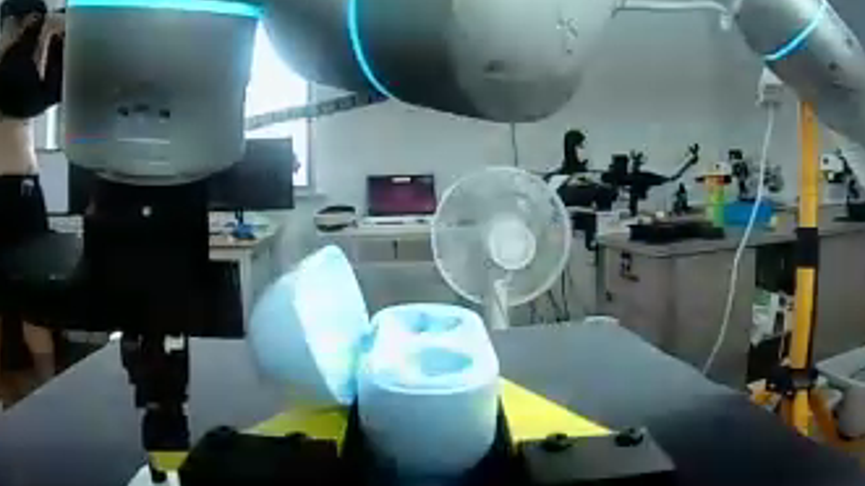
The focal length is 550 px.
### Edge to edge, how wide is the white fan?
My estimate is 31.5 cm.

